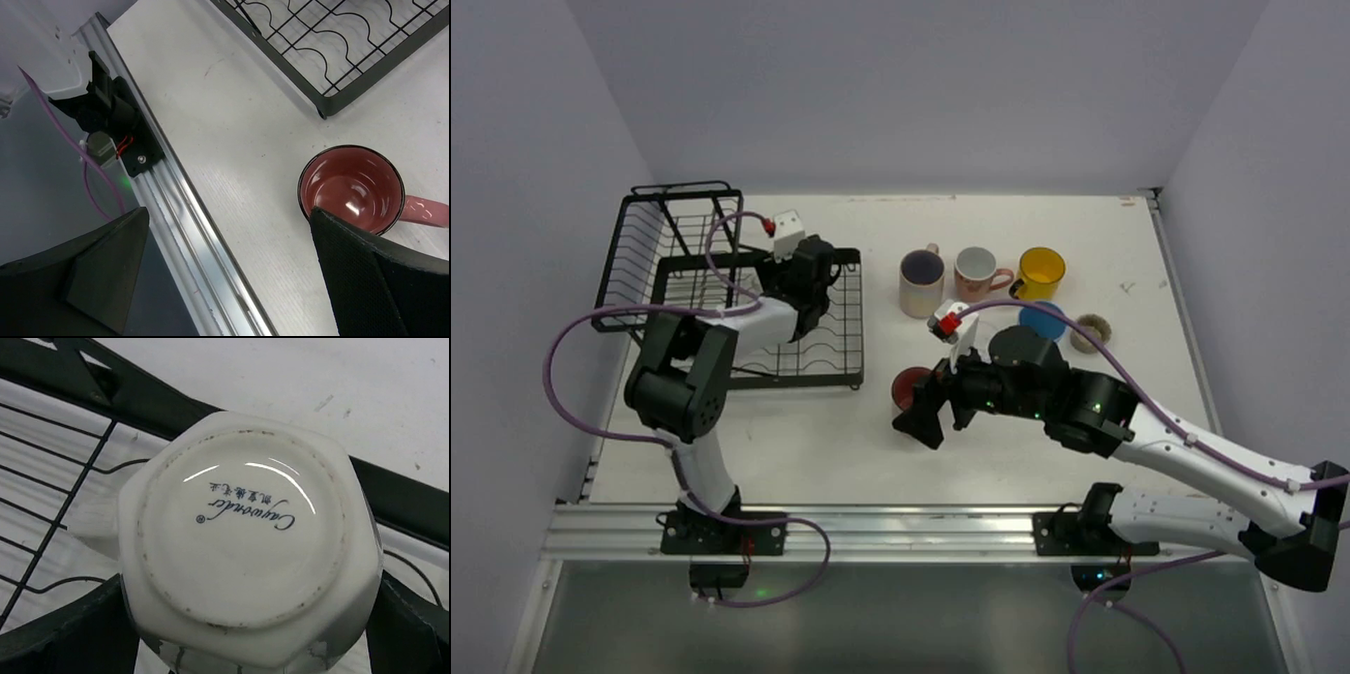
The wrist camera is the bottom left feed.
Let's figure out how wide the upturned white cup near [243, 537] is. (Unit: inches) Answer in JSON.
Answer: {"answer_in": 2.5}
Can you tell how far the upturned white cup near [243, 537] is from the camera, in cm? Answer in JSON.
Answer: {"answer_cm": 9.2}
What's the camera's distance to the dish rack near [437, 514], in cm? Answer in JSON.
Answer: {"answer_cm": 18.2}
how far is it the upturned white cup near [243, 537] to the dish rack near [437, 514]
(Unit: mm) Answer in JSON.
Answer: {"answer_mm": 121}
